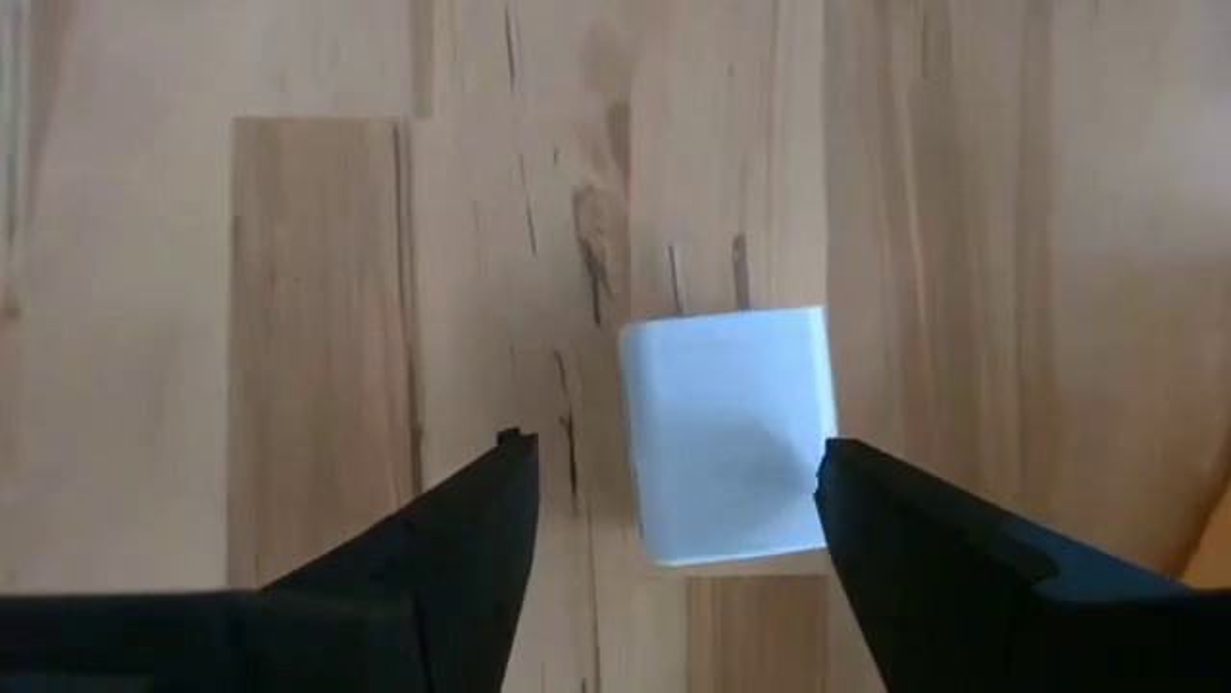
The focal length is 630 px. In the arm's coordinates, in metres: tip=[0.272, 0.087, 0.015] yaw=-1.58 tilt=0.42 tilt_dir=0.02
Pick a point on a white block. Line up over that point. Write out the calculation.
White block: at (733, 434)
Where the gripper would land: (686, 453)
Offset right in the image ≈ 0.008 m
Offset up in the image ≈ 0.004 m
Image right, in the arm's axes = (cos(yaw), sin(yaw)) = (cos(-1.58), sin(-1.58)) = (-0.009, -1.000)
Image up, in the arm's axes = (-sin(yaw), cos(yaw)) = (1.000, -0.009)
Move = offset right · image right + offset up · image up = 0.008 · (-0.009, -1.000) + 0.004 · (1.000, -0.009) = (0.004, -0.008) m
New position = tip + move = (0.272, 0.087) + (0.004, -0.008) = (0.276, 0.079) m
Length of the move = √(0.004² + (-0.008)²) = 0.009 m
Lined up already (within 0.02 m)? 0.009 < 0.02, so yes
